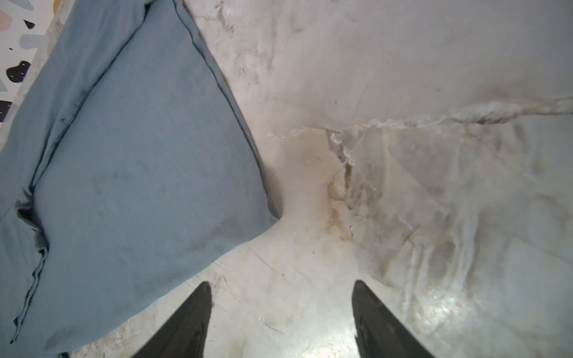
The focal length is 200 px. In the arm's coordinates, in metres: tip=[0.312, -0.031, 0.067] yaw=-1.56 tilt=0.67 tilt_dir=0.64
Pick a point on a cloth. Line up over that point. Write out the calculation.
Cloth: pixel (134, 191)
Going straight down, the gripper lands at: (311, 257)
Gap right in the image ≈ -0.197 m
Gap up in the image ≈ 0.044 m
Image right, in the arm's axes = (cos(yaw), sin(yaw)) = (cos(-1.56), sin(-1.56)) = (0.011, -1.000)
Image up, in the arm's axes = (-sin(yaw), cos(yaw)) = (1.000, 0.011)
Move = gap right × image right + gap up × image up = -0.197 × (0.011, -1.000) + 0.044 × (1.000, 0.011) = (0.042, 0.197) m
Goal = tip + move = (0.312, -0.031) + (0.042, 0.197) = (0.354, 0.166) m
Distance to move = √(0.042² + 0.197²) = 0.201 m
Lined up before moving (within 0.02 m)? 0.201 ≥ 0.02, so no
